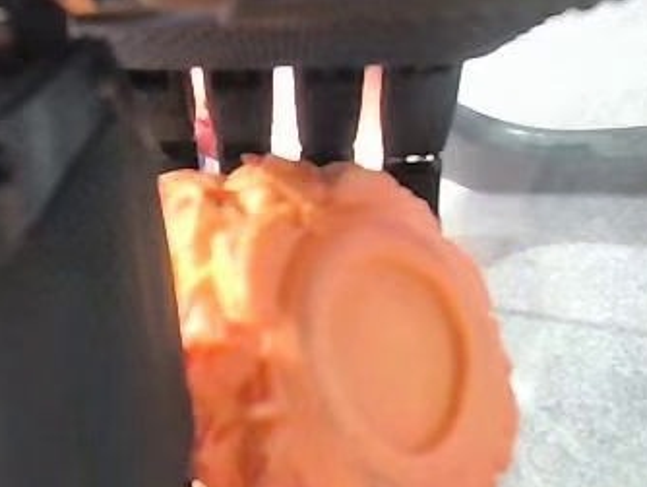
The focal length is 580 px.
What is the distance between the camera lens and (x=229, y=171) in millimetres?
127

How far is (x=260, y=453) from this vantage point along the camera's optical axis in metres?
0.098

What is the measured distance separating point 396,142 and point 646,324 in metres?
0.522

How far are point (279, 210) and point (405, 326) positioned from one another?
0.107 feet

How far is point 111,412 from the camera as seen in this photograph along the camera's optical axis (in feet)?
0.218

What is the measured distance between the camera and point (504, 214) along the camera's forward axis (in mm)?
723

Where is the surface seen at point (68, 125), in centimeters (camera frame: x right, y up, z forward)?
(-2.5, 1.2, 5.4)

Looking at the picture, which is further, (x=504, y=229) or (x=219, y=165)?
(x=504, y=229)

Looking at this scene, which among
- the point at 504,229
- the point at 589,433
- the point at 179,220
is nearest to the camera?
the point at 179,220

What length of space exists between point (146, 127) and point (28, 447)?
0.123 feet

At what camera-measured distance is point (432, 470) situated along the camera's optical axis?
111mm

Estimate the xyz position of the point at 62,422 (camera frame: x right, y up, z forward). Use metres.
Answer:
(-0.029, -0.020, 0.063)

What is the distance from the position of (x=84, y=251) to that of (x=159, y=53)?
3.5 cm

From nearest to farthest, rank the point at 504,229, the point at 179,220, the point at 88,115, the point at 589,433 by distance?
the point at 88,115 < the point at 179,220 < the point at 589,433 < the point at 504,229

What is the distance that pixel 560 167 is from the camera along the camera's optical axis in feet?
2.194

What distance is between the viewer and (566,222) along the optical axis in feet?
2.155

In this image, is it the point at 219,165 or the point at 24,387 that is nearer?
the point at 24,387

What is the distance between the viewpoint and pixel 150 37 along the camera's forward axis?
75mm

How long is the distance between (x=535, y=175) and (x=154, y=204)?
0.687m

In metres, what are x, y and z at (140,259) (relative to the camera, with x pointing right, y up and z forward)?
(-0.022, -0.002, 0.067)

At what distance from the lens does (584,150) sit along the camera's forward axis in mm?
639
